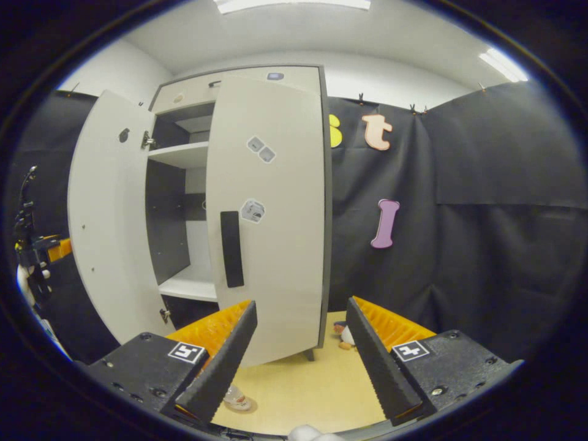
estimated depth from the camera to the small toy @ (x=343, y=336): 62.0 cm
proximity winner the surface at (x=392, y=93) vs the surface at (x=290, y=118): the surface at (x=290, y=118)
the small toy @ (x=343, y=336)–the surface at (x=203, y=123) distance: 105.5 cm
